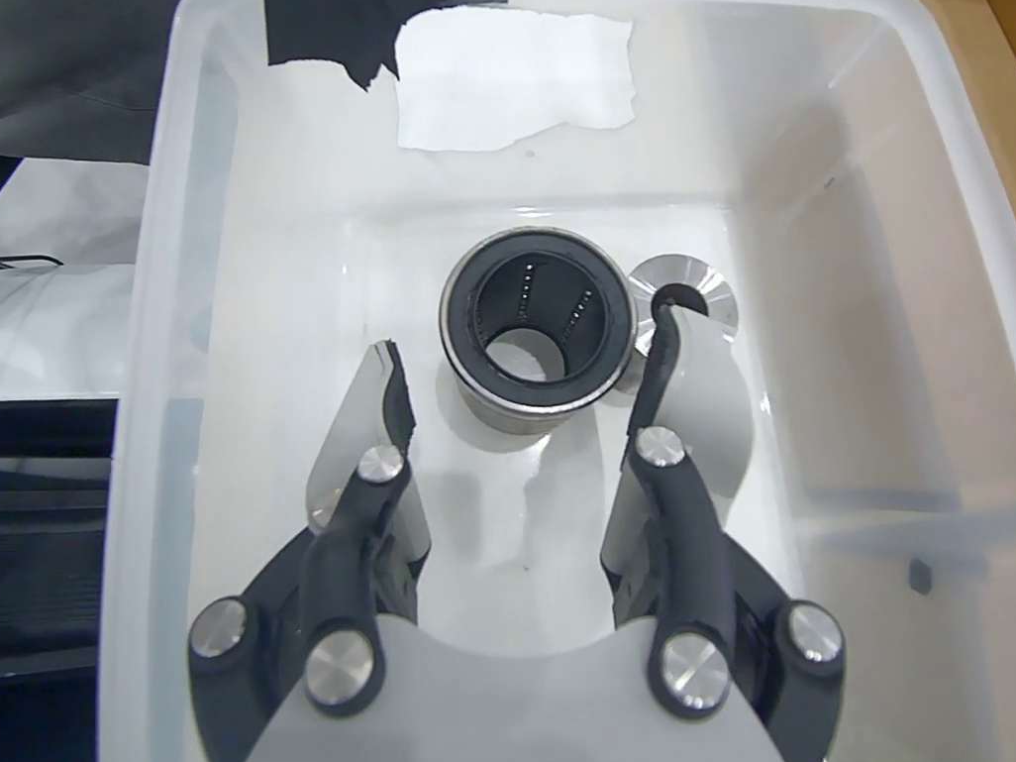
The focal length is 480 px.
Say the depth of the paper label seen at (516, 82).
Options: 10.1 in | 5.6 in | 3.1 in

5.6 in

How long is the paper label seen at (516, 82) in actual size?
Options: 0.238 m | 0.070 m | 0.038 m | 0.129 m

0.070 m

